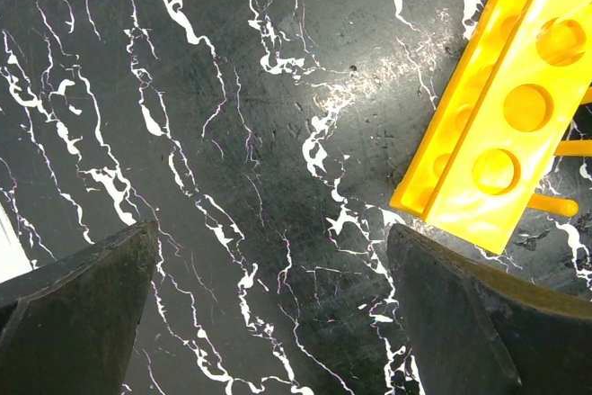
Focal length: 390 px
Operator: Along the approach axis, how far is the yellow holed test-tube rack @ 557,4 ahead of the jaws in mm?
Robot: 87
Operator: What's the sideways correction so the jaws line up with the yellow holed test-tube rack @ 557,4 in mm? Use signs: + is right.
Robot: +126
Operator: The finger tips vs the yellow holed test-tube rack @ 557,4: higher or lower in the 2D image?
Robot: lower
